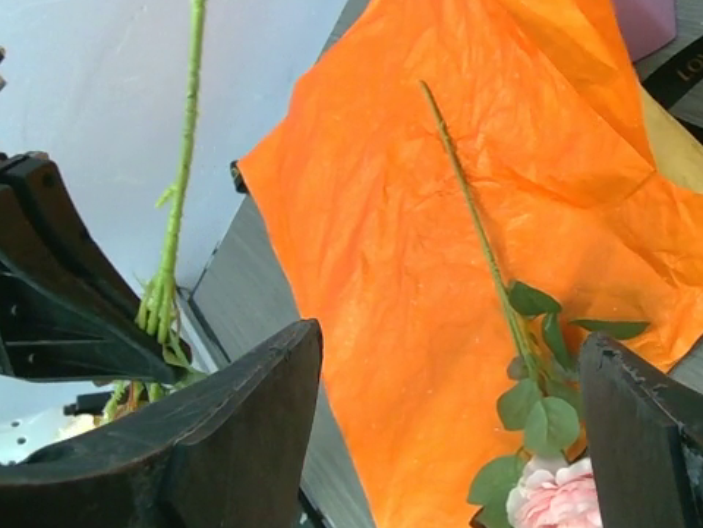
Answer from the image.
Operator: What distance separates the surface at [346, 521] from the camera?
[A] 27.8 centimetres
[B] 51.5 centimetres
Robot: [B] 51.5 centimetres
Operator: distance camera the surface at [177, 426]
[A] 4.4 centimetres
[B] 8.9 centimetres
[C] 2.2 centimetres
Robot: [B] 8.9 centimetres
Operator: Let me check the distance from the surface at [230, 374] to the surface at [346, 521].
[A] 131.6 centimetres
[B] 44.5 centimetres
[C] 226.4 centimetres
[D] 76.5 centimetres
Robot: [B] 44.5 centimetres
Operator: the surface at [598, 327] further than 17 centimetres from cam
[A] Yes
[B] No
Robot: [A] Yes
